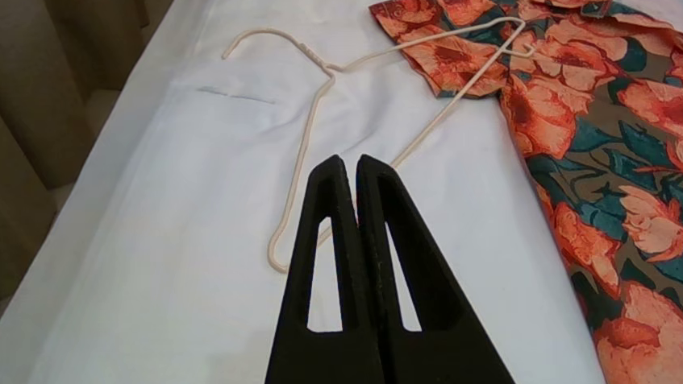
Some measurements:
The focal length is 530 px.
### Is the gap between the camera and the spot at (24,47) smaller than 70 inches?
yes

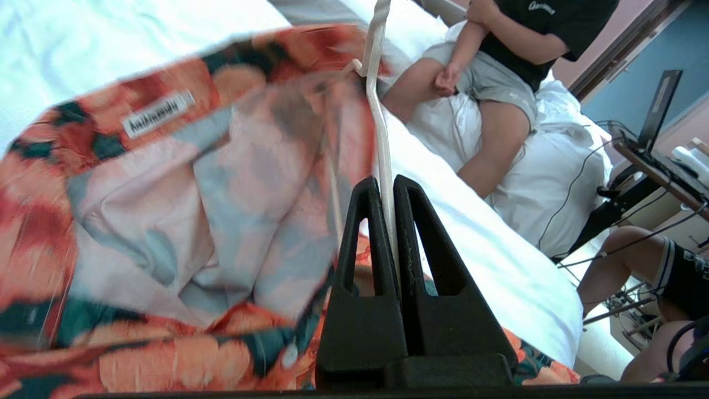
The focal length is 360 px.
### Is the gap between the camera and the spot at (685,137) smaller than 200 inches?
yes

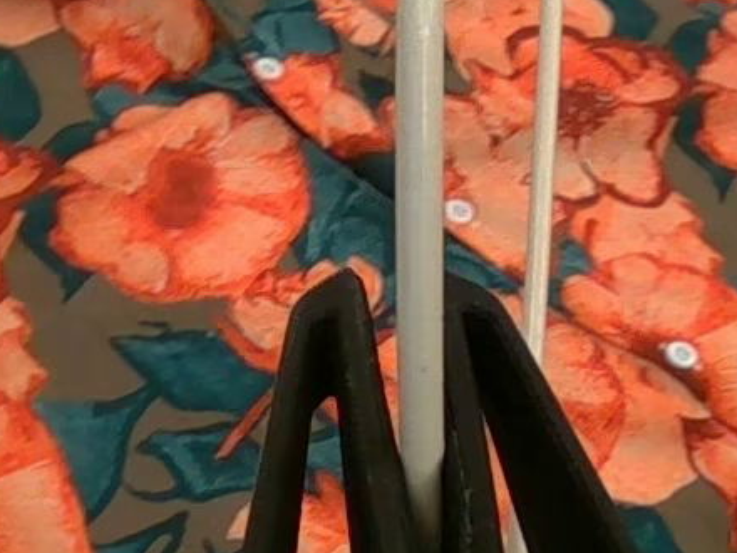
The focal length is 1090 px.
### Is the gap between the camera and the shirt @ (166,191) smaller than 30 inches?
yes

